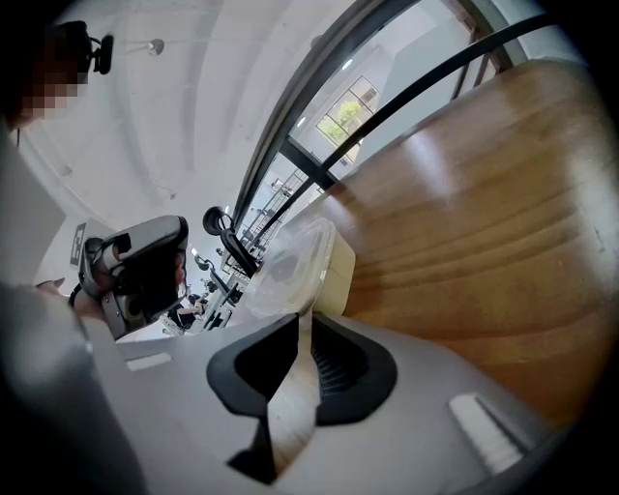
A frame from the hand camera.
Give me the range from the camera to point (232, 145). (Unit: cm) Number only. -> 470
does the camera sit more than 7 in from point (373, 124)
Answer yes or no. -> Yes
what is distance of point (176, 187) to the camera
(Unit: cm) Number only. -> 360
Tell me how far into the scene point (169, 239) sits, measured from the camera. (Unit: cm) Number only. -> 11
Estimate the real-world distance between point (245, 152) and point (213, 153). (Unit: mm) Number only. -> 1303
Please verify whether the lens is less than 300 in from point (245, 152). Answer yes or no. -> Yes
